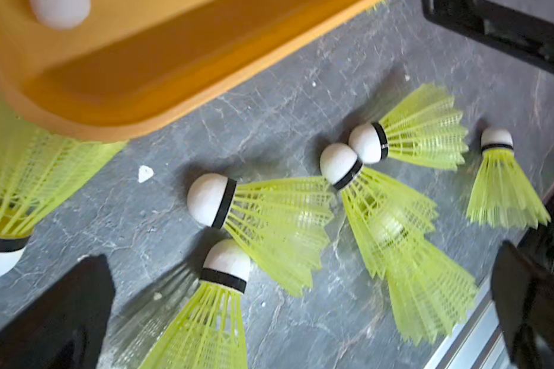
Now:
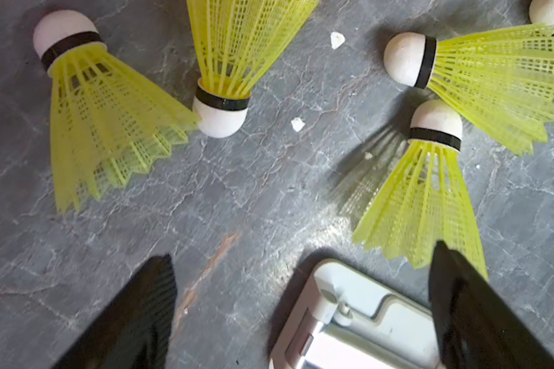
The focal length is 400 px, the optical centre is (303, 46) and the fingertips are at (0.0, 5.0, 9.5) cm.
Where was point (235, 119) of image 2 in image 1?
[6, 261]
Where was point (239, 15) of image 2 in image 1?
[33, 153]
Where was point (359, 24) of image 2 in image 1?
[170, 159]
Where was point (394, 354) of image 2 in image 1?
out of view
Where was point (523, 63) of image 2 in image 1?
[301, 214]
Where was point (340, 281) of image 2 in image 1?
out of view
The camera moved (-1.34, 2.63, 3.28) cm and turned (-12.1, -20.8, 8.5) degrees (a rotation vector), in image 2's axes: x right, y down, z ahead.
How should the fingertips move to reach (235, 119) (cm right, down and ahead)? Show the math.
In image 1: (6, 261)
Lens distortion: small, but non-square pixels can throw off triangulation
Estimated depth ≈ 19.1 cm
Right of the camera ≈ -3.2 cm
Down from the camera ≈ 3.3 cm
From the fingertips = (right, down, depth) - fingertips = (-3.2, 3.3, 19.1) - (0.0, 5.0, 9.5) = (-3.2, -1.7, 9.6) cm
Between the fingers? no
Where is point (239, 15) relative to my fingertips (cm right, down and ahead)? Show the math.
In image 1: (33, 153)
Lens distortion: small, but non-square pixels can throw off triangulation
Estimated depth ≈ 16.3 cm
Right of the camera = (x - centre x) × depth / focal length = (239 - 303) × 16.3 / 400 = -2.6 cm
Down from the camera = (y - centre y) × depth / focal length = (15 - 46) × 16.3 / 400 = -1.3 cm
From the fingertips = (right, down, depth) - fingertips = (-2.6, -1.3, 16.3) - (0.0, 5.0, 9.5) = (-2.6, -6.3, 6.8) cm
Between the fingers? no
